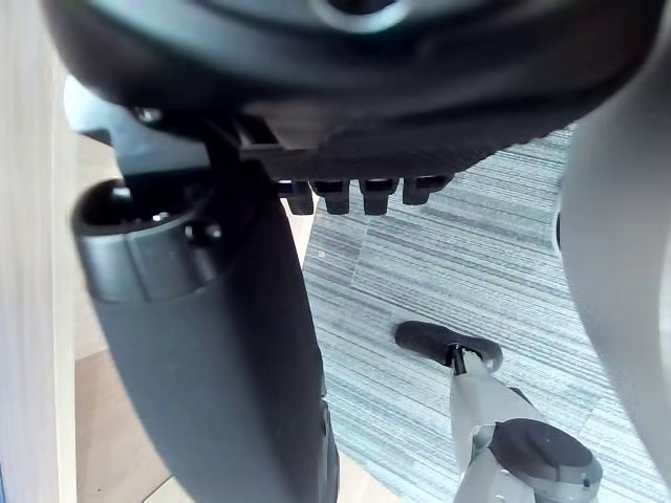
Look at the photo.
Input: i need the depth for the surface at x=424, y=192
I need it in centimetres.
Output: 11.4cm
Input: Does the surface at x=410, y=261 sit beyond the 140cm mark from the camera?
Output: No
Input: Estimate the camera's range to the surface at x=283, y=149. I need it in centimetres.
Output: 5.8cm
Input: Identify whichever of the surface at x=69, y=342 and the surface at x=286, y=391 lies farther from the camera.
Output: The surface at x=69, y=342
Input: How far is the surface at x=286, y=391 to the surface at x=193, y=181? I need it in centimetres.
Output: 4.5cm
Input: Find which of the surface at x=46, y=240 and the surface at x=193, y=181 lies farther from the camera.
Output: The surface at x=46, y=240
